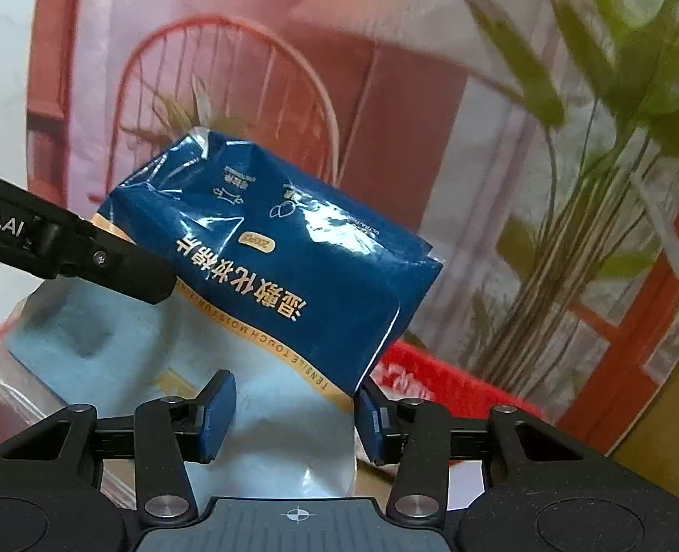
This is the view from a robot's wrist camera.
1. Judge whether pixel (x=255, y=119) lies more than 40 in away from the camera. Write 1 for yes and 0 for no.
0
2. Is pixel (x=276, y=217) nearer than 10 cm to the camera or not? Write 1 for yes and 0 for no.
0
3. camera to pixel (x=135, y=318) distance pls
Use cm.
Roughly 14.9 cm.
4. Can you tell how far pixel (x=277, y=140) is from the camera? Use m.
0.525 m.
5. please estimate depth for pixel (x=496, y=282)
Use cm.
About 48.7 cm from the camera.
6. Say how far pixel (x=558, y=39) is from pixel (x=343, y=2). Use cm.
24.6 cm
